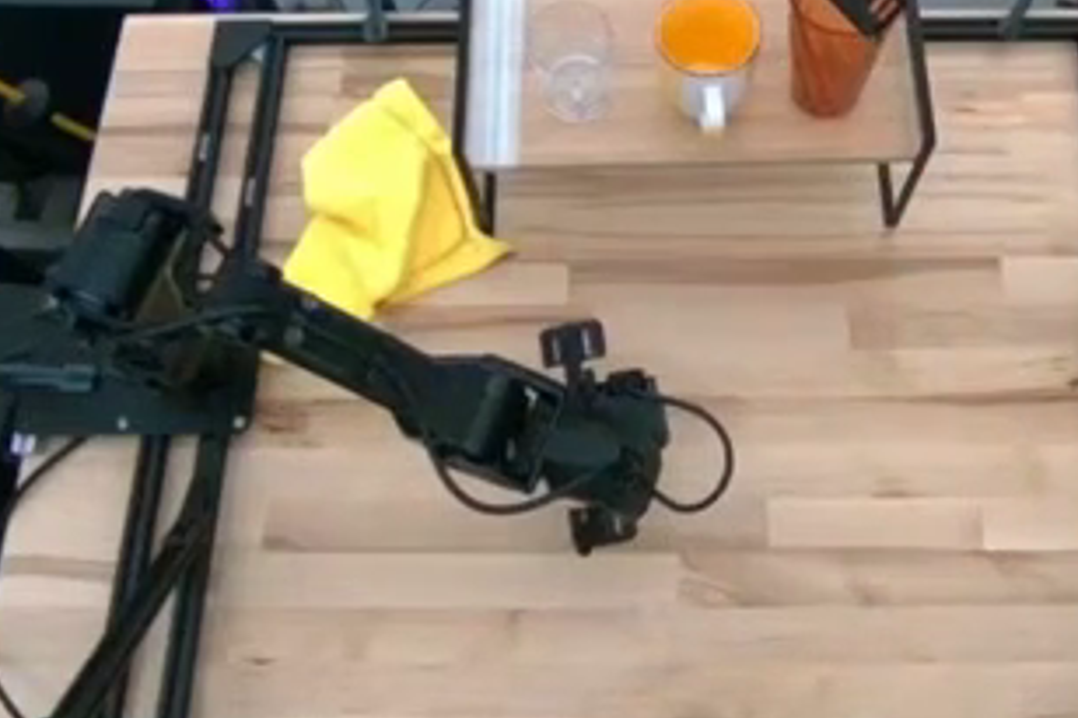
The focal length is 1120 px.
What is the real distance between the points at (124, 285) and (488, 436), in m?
0.248
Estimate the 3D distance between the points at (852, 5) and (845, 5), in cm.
0.5
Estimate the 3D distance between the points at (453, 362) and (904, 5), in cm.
40.0
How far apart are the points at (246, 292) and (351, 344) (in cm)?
7.6
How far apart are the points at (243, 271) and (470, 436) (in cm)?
18.6
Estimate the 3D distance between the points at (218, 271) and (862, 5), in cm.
45.5
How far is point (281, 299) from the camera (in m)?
0.684
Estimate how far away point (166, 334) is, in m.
0.682
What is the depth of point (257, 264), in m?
0.675
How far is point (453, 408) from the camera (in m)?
0.747
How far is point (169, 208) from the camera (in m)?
0.697
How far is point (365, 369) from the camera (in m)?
0.715
